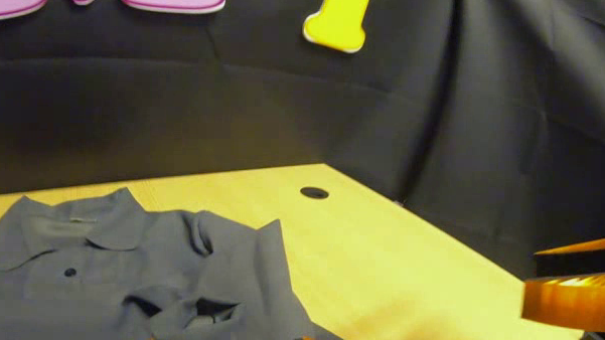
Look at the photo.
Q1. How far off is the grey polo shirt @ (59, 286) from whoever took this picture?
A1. Maybe 0.243 m.

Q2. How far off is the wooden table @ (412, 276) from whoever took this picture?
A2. Maybe 0.373 m.

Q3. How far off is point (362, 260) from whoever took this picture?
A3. Maybe 0.395 m.

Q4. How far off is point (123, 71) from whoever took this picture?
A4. Maybe 0.383 m.

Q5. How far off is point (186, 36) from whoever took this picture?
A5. Maybe 0.406 m.

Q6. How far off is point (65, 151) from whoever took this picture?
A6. Maybe 0.398 m.

